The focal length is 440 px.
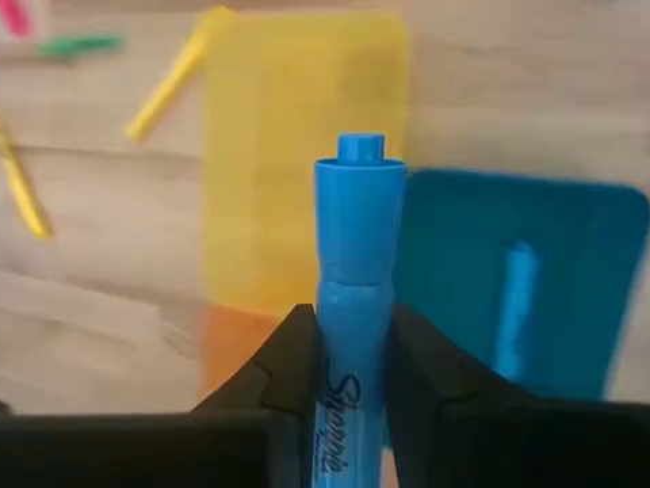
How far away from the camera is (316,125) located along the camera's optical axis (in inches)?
12.64

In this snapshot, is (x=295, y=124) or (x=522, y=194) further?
(x=295, y=124)

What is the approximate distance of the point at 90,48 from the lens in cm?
36.4

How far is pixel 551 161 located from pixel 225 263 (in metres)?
0.254

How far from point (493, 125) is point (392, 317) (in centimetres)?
23.3

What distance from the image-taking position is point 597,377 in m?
0.302

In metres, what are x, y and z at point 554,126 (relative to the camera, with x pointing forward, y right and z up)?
(0.278, 0.141, 0.072)

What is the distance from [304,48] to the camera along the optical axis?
0.311 meters

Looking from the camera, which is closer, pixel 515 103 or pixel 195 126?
pixel 515 103

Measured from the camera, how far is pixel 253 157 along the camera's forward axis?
0.342m

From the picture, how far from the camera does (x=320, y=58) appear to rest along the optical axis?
309 mm

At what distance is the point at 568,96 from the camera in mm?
272

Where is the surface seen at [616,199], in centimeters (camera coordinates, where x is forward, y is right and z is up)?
(27.6, 17.7, 2.7)

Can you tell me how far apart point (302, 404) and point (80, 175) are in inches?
16.37

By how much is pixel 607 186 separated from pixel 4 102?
0.511 meters

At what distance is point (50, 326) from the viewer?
0.458 m

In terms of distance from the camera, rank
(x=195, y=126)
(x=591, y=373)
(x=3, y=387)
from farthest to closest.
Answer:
(x=3, y=387) > (x=195, y=126) > (x=591, y=373)
